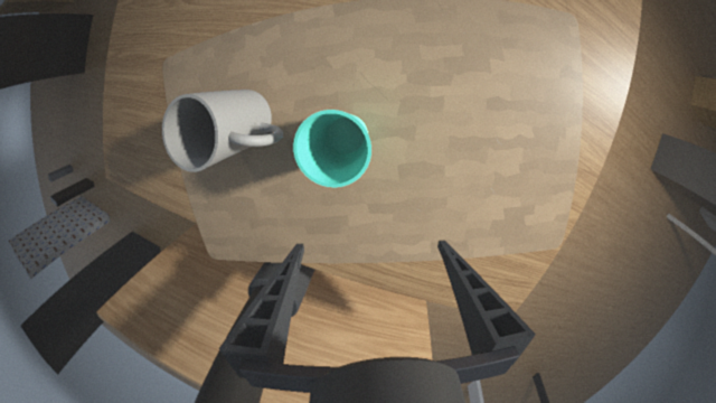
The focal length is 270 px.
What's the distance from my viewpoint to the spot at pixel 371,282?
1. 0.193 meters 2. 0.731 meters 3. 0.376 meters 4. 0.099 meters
3
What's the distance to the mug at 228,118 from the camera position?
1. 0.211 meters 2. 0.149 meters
1
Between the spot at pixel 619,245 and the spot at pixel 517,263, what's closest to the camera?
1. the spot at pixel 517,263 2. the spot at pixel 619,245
1
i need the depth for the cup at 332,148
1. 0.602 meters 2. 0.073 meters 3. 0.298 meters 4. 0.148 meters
3
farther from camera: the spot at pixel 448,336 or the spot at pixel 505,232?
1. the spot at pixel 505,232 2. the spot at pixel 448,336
2
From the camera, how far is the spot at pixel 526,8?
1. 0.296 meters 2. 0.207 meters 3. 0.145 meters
2
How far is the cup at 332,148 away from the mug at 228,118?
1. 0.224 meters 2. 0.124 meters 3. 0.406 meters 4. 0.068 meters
2
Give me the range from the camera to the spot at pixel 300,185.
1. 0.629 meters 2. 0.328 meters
2
